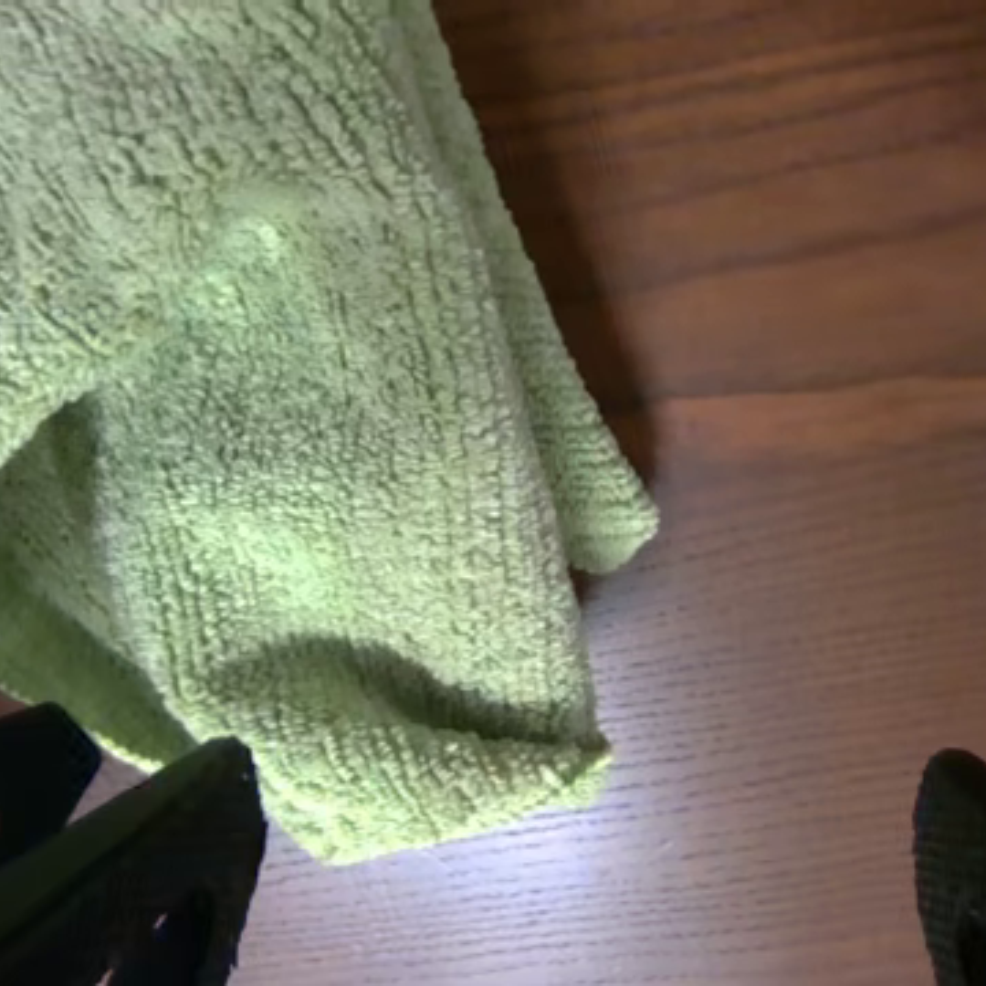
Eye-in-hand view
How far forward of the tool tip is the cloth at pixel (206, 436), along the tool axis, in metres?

0.067 metres

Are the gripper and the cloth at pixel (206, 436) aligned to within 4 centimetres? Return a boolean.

false

